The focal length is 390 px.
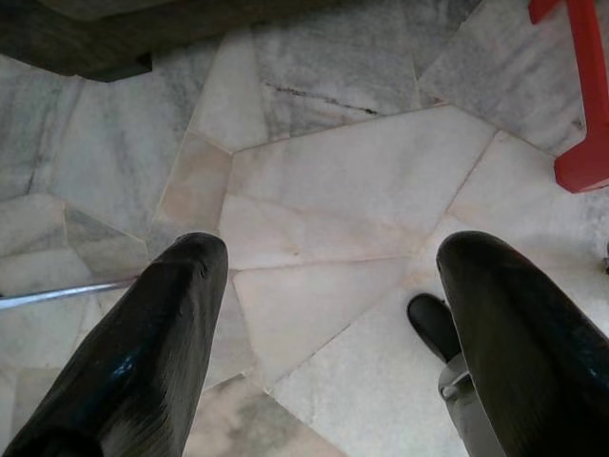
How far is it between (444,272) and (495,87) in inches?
25.73

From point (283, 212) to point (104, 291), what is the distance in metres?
0.420

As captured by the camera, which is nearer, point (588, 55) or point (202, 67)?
point (588, 55)

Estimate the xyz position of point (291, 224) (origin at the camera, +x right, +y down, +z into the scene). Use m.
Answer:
(-0.032, -0.010, 0.704)

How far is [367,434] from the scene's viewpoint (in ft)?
2.165

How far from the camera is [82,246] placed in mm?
816

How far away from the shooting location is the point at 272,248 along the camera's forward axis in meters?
0.710

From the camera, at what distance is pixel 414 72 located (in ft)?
2.191

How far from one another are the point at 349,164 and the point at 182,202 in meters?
0.334

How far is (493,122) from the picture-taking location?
640 millimetres

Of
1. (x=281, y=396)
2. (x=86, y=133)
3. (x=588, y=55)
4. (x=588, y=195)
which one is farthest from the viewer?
(x=86, y=133)

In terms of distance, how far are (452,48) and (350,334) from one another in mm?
521

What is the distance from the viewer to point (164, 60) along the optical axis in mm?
783

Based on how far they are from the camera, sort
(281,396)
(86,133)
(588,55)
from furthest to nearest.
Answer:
(86,133) → (281,396) → (588,55)

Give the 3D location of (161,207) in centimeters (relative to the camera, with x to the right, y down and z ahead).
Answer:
(-29.5, -4.5, 76.9)

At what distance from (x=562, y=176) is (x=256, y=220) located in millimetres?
514

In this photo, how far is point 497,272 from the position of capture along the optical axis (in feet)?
0.256

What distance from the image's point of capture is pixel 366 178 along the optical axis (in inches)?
26.70

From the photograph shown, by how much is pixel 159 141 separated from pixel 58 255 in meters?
0.340

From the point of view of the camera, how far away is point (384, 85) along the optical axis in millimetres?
678

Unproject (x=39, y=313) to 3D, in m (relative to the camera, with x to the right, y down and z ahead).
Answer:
(-0.592, 0.184, 0.841)

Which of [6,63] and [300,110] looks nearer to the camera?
[300,110]
